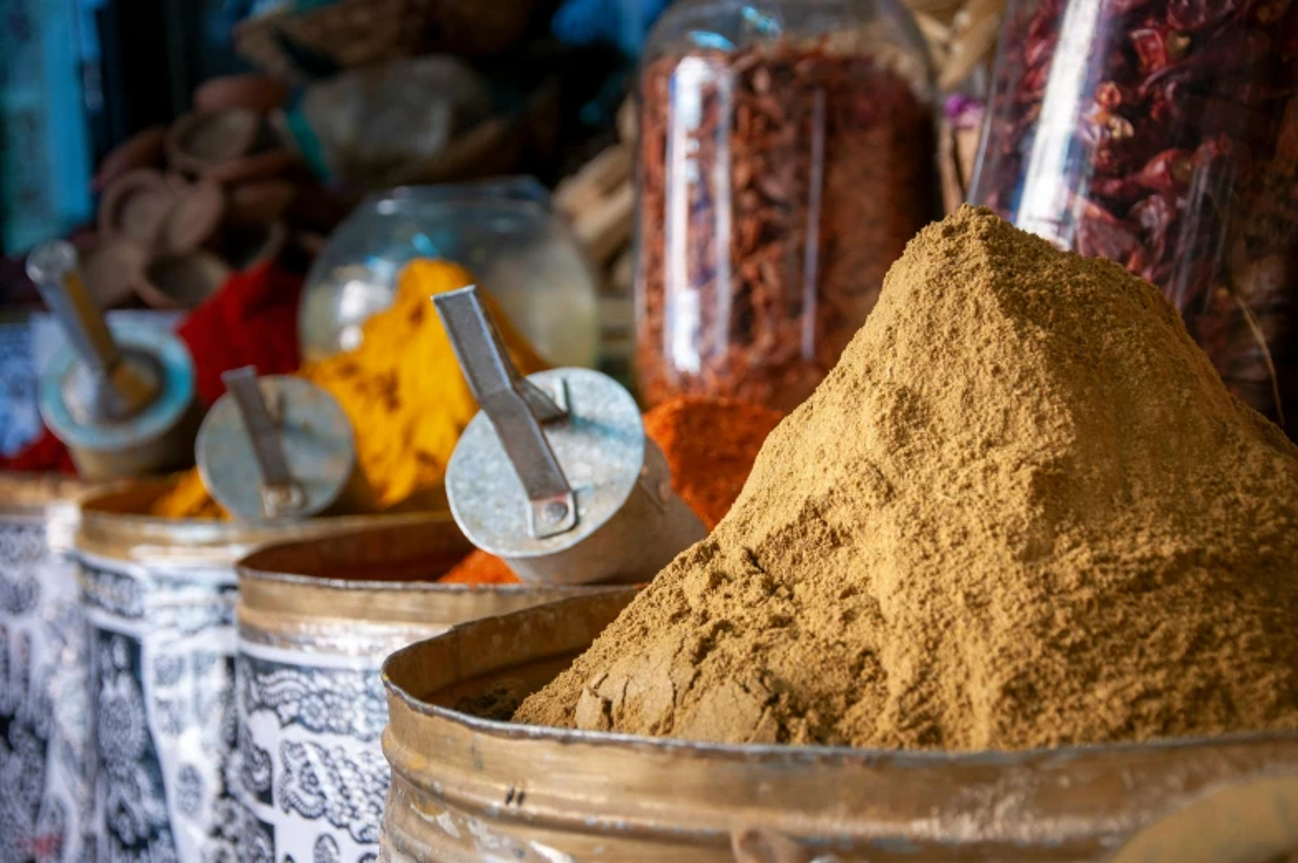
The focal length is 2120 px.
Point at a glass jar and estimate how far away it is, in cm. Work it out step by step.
Location: (461, 237)
Endpoints: (312, 267), (590, 267)
Span in the image = 590 − 312 = 278 px
Actual span ≈ 25.1 cm
Distance = focal length × actual span ÷ span in the image = 2120 × 25.1 ÷ 278 = 191.4 cm
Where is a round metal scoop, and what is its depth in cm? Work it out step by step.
Location: (557, 466)
Endpoints: (434, 300), (649, 575)
Span in the image = √((649 − 434)² + (575 − 300)²) = 349 px
Actual span ≈ 18.7 cm
Distance = focal length × actual span ÷ span in the image = 2120 × 18.7 ÷ 349 = 113.6 cm
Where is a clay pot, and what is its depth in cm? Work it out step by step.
Location: (250, 168)
Endpoints: (202, 176), (297, 159)
Span in the image = √((297 − 202)² + (176 − 159)²) = 97 px
Actual span ≈ 12.0 cm
Distance = focal length × actual span ÷ span in the image = 2120 × 12.0 ÷ 97 = 262.3 cm
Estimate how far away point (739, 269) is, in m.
1.549
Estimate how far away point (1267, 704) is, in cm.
87.9
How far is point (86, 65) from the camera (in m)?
3.419
